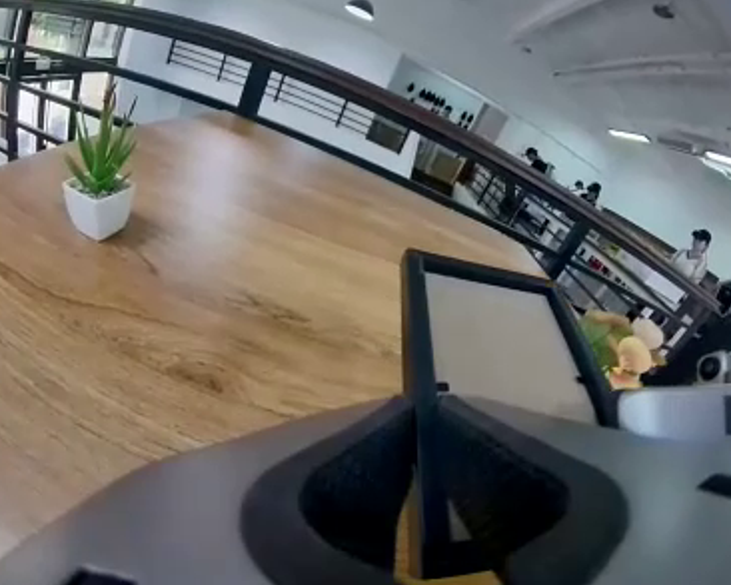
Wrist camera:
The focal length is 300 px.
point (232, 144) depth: 555 millimetres
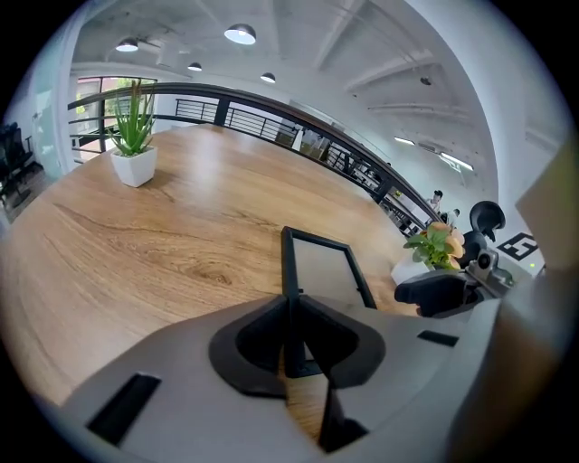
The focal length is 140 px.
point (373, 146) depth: 4447 millimetres
